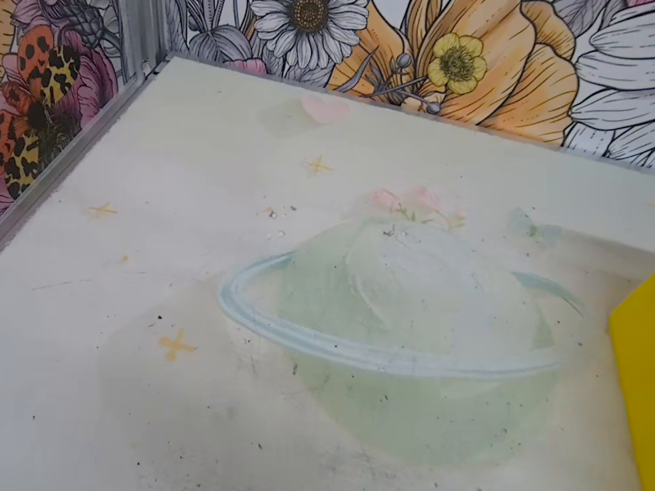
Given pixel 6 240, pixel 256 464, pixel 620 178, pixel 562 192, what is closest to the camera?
pixel 256 464

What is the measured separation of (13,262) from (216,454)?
0.198 meters

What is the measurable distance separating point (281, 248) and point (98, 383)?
16.2 cm

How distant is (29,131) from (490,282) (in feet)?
1.379

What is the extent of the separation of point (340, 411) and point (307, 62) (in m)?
0.404

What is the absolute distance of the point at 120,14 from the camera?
495mm

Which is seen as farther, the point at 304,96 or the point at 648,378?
the point at 304,96

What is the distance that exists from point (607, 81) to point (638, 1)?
0.068 metres

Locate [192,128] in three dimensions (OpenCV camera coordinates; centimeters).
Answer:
(-13.5, -10.8, 43.4)

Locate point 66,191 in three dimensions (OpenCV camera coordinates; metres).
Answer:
(-0.218, -0.042, 0.347)

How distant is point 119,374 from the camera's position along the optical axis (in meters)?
0.257

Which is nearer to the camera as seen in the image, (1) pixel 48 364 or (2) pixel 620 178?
(1) pixel 48 364

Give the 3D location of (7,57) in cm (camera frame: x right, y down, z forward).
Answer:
(-26.6, -14.6, 34.4)

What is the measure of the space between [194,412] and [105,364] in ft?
0.211

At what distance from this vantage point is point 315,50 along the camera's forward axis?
1.764ft

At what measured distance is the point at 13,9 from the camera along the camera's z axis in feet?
1.115

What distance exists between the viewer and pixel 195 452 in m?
0.237

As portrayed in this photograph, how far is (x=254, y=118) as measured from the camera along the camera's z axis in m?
0.463

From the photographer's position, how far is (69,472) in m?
0.215

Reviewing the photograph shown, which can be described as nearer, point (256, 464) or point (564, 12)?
point (256, 464)

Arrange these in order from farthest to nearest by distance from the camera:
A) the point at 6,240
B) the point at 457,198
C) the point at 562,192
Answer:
the point at 562,192, the point at 457,198, the point at 6,240

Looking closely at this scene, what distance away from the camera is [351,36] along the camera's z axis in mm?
522

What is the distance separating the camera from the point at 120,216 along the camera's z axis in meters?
0.342
